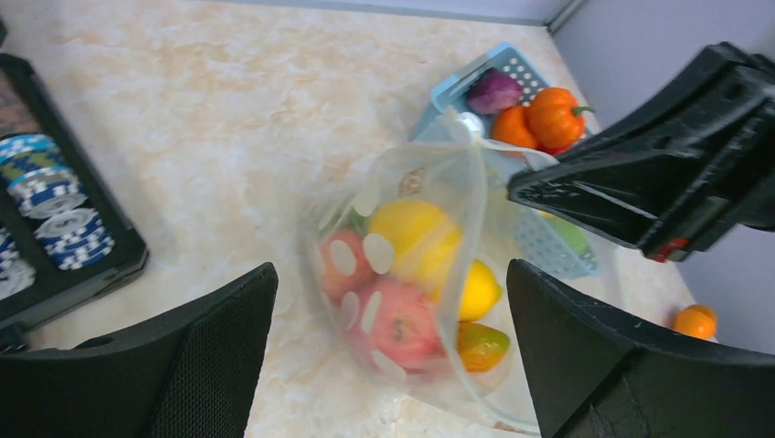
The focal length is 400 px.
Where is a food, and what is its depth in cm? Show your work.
Position in the image: (493, 93)
Edge pixels: (478, 112), (509, 77)
Apparent size = √((509 − 478)² + (112 − 77)²) = 47 px
Real size ≈ 6.3 cm
Distance from the camera = focal length × real size ÷ apparent size = 400 × 6.3 ÷ 47 = 53.6 cm
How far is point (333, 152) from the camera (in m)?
0.473
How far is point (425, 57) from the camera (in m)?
0.607
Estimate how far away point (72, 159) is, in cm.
31.0
